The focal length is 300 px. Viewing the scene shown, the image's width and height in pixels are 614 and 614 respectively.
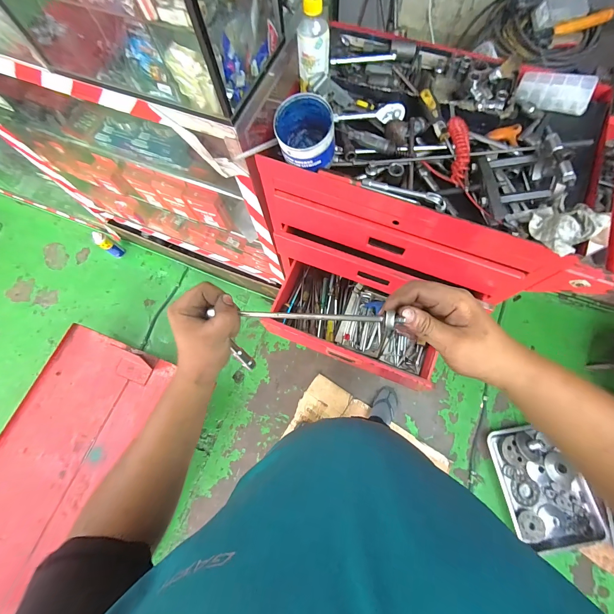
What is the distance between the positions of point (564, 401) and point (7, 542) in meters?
1.971

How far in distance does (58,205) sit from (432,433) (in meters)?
2.511

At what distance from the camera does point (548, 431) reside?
0.274 metres

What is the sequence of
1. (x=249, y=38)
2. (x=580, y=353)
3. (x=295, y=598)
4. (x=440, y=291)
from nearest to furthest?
(x=295, y=598) < (x=440, y=291) < (x=249, y=38) < (x=580, y=353)

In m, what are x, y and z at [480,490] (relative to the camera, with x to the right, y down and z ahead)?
(0.727, 0.772, 1.246)

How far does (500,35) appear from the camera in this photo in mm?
1190

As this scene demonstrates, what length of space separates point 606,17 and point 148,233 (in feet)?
6.729

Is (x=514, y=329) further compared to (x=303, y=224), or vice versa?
(x=514, y=329)

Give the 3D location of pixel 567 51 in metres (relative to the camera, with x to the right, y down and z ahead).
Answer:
(0.988, -0.967, 1.125)

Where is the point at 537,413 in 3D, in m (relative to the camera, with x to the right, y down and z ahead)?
(0.212, 0.098, 0.273)

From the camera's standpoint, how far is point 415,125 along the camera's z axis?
59.7 cm

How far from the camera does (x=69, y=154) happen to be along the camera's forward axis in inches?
41.79

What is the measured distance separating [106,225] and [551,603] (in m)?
1.918

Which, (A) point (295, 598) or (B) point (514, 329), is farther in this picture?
(B) point (514, 329)

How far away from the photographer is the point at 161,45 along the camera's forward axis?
0.450 meters

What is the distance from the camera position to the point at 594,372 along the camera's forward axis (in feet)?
4.204

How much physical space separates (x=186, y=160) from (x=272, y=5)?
1.398 ft

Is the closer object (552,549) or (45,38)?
(45,38)

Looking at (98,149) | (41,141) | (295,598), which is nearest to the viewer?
(295,598)

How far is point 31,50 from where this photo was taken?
1.900ft

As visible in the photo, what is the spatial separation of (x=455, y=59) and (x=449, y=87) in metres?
0.049

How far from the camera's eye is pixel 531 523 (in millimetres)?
1192

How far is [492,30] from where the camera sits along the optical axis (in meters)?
1.199
